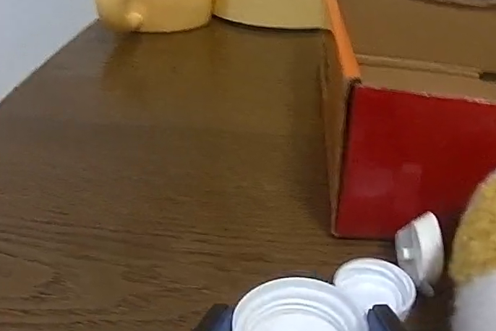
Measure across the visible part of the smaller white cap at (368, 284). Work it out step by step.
True size ≈ 3.2 cm
Edge pixels: (332, 277), (416, 294)
Size in the image = √((416 − 332)² + (294 − 277)²) = 86 px
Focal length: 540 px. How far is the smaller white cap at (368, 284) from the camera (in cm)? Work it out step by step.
Distance from the camera = focal length × true size ÷ size in the image = 540 × 3.2 ÷ 86 = 20.1 cm
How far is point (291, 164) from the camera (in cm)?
28.1
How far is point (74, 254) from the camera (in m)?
0.209
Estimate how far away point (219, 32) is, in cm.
46.5
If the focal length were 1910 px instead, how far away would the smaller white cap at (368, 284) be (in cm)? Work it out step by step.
Distance from the camera = focal length × true size ÷ size in the image = 1910 × 3.2 ÷ 86 = 71.1 cm
